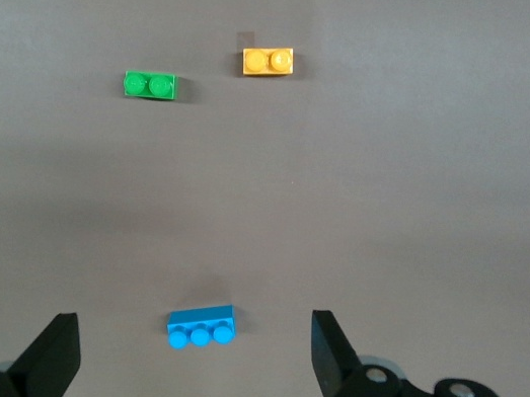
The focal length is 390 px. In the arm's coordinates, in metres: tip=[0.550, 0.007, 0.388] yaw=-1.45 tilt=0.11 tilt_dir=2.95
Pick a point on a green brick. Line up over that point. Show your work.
Green brick: pixel (141, 84)
Going straight down, the gripper lands at: (224, 161)
Offset right in the picture ~ -0.100 m
Offset up in the picture ~ 0.107 m
Picture right, in the arm's axes = (cos(yaw), sin(yaw)) = (cos(-1.45), sin(-1.45)) = (0.121, -0.993)
Picture up, in the arm's axes = (-sin(yaw), cos(yaw)) = (0.993, 0.121)
Move = offset right * picture right + offset up * picture up = -0.100 * (0.121, -0.993) + 0.107 * (0.993, 0.121) = (0.094, 0.112) m
Goal = tip + move = (0.550, 0.007) + (0.094, 0.112) = (0.644, 0.119) m
Length of the move = sqrt(0.094**2 + 0.112**2) = 0.146 m
Lined up before the move (within 0.02 m)? 0.146 >= 0.02, so no
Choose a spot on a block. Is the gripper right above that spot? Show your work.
Block: pixel (202, 325)
Going straight down, the gripper lands at: (224, 161)
Offset right in the picture ~ -0.034 m
Offset up in the picture ~ -0.228 m
Picture right, in the arm's axes = (cos(yaw), sin(yaw)) = (cos(-1.45), sin(-1.45)) = (0.121, -0.993)
Picture up, in the arm's axes = (-sin(yaw), cos(yaw)) = (0.993, 0.121)
Move = offset right * picture right + offset up * picture up = -0.034 * (0.121, -0.993) + (-0.228) * (0.993, 0.121) = (-0.231, 0.006) m
Goal = tip + move = (0.550, 0.007) + (-0.231, 0.006) = (0.319, 0.013) m
Length of the move = sqrt((-0.231)**2 + 0.006**2) = 0.231 m
Lined up (within 0.02 m)? 0.231 >= 0.02, so no
